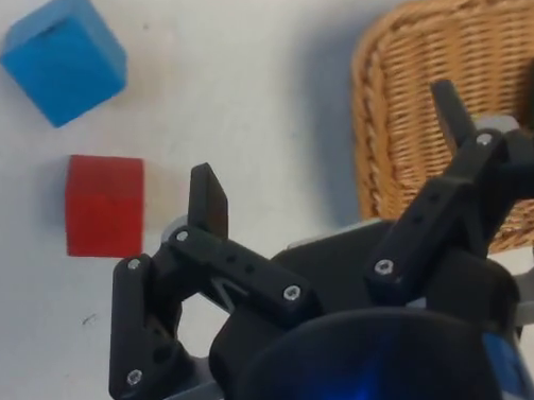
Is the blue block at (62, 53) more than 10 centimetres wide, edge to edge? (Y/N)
N

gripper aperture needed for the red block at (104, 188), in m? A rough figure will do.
0.05 metres

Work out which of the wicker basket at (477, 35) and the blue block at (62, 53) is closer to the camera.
the blue block

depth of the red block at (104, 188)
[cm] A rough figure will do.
41 centimetres

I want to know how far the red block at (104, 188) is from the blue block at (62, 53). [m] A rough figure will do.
0.09 metres

